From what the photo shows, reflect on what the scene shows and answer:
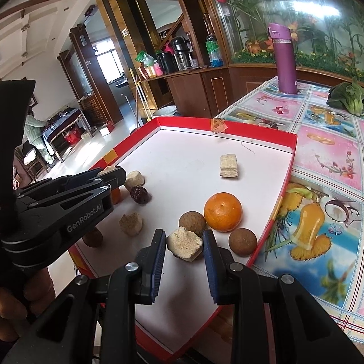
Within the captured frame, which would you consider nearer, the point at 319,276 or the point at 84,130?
the point at 319,276

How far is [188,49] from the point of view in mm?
1373

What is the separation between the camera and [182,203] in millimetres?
181

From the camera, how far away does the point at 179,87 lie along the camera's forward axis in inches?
56.88

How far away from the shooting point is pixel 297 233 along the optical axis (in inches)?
5.11

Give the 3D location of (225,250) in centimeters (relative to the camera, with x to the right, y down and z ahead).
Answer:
(2.5, 4.0, 9.3)

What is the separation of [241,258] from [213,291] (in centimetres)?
6.1

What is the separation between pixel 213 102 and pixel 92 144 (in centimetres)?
236.3

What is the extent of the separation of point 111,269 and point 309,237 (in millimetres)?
192

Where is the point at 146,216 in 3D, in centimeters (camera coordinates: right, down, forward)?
(-3.8, 3.7, 18.0)

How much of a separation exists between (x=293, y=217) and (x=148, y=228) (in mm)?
148

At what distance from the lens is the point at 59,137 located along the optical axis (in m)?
2.972

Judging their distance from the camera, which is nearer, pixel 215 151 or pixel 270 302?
pixel 270 302

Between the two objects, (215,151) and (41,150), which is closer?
(215,151)

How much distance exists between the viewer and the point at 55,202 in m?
0.094

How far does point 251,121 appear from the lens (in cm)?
29.6

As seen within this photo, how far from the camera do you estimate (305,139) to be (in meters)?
0.225
